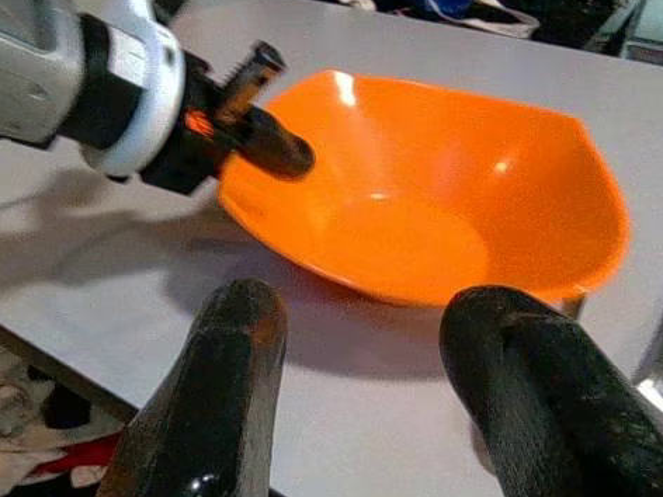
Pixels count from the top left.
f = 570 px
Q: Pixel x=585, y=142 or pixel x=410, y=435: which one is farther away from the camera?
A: Pixel x=585, y=142.
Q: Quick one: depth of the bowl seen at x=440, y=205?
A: 34.3 cm.
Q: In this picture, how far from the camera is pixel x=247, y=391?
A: 6.6 cm.
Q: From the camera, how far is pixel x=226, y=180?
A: 25.5 cm.
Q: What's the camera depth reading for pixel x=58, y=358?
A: 23.6 cm.
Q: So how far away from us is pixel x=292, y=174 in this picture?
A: 29.8 cm.
